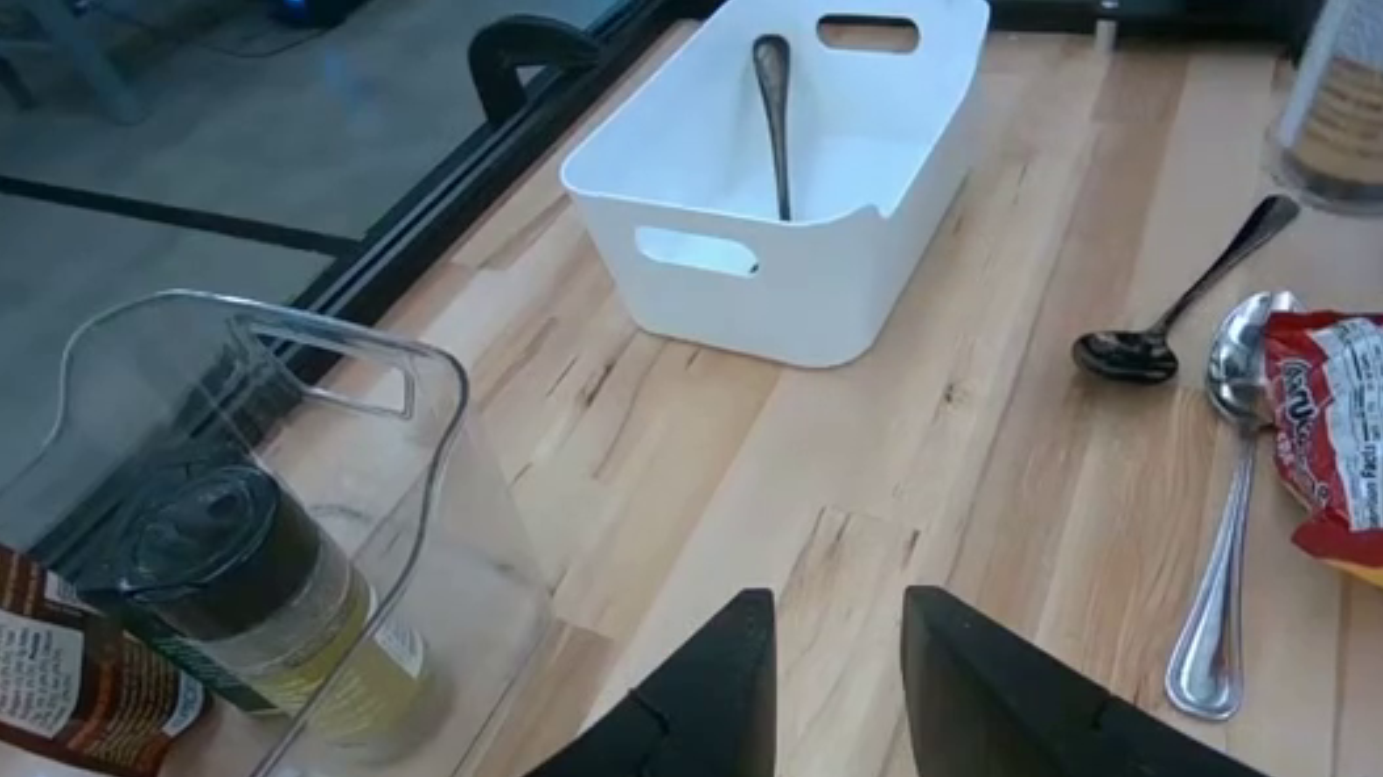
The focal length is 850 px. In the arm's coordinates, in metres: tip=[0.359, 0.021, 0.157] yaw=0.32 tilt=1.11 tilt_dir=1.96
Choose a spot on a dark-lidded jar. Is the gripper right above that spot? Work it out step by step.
Dark-lidded jar: pixel (245, 576)
Going straight down, the gripper lands: below the image
Error right in the image ≈ -0.154 m
Error up in the image ≈ 0.068 m
Image right, in the arm's axes = (cos(yaw), sin(yaw)) = (cos(0.32), sin(0.32)) = (0.949, 0.315)
Image up, in the arm's axes = (-sin(yaw), cos(yaw)) = (-0.315, 0.949)
Move = error right × image right + error up × image up = -0.154 × (0.949, 0.315) + 0.068 × (-0.315, 0.949) = (-0.168, 0.016) m
Target = tip + move = (0.359, 0.021) + (-0.168, 0.016) = (0.191, 0.037) m
Length of the move = √((-0.168)² + 0.016²) = 0.169 m
Lined up (within 0.02 m)? 0.169 ≥ 0.02, so no
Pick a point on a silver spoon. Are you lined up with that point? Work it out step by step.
Silver spoon: pixel (770, 45)
Going straight down, the gripper lands: below the image
Error right in the image ≈ -0.022 m
Error up in the image ≈ 0.421 m
Image right, in the arm's axes = (cos(yaw), sin(yaw)) = (cos(0.32), sin(0.32)) = (0.949, 0.315)
Image up, in the arm's axes = (-sin(yaw), cos(yaw)) = (-0.315, 0.949)
Move = error right × image right + error up × image up = -0.022 × (0.949, 0.315) + 0.421 × (-0.315, 0.949) = (-0.153, 0.393) m
Target = tip + move = (0.359, 0.021) + (-0.153, 0.393) = (0.206, 0.414) m
Length of the move = √((-0.153)² + 0.393²) = 0.422 m
Lined up (within 0.02 m)? 0.422 ≥ 0.02, so no
